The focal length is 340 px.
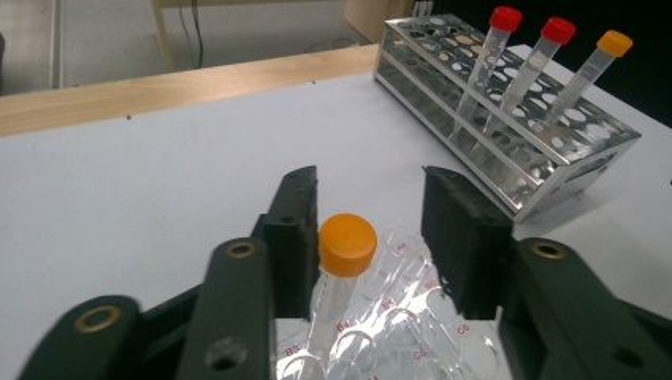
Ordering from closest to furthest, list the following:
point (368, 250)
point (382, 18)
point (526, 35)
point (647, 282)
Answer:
point (368, 250) < point (647, 282) < point (526, 35) < point (382, 18)

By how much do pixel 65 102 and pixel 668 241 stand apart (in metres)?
0.60

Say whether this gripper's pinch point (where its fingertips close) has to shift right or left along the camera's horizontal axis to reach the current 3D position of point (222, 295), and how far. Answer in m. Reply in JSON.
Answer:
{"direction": "left", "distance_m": 0.030}

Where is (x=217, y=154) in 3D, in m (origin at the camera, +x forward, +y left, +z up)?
(0.305, 0.104, 0.031)

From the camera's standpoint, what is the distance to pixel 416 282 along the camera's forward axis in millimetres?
245

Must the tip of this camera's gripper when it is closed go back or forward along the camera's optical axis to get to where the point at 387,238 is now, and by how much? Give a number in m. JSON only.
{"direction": "forward", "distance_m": 0.156}

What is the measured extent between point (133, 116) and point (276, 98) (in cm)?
14.0

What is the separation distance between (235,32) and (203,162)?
1.89 meters

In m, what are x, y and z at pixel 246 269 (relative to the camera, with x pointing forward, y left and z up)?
(0.067, 0.017, -0.016)

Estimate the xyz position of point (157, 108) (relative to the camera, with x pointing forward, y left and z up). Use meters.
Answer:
(0.368, 0.190, 0.087)

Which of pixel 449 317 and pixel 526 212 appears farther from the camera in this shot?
pixel 526 212

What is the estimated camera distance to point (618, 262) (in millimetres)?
281

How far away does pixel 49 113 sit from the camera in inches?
13.47

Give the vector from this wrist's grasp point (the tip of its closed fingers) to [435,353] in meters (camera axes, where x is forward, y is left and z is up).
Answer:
(0.101, -0.052, -0.096)

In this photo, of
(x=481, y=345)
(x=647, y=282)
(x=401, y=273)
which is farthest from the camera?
(x=647, y=282)

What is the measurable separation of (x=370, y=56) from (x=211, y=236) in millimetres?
376

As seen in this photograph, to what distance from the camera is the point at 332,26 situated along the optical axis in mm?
2150

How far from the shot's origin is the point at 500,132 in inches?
11.57

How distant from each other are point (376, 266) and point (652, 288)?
0.718 feet

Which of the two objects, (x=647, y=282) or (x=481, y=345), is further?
(x=647, y=282)

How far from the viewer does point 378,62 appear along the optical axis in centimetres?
40.7

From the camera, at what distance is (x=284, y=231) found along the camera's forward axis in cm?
7.8

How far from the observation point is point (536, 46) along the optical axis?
273mm

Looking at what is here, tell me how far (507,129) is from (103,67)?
183.0 centimetres

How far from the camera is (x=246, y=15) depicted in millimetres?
2095

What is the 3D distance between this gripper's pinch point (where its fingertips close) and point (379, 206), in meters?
0.18
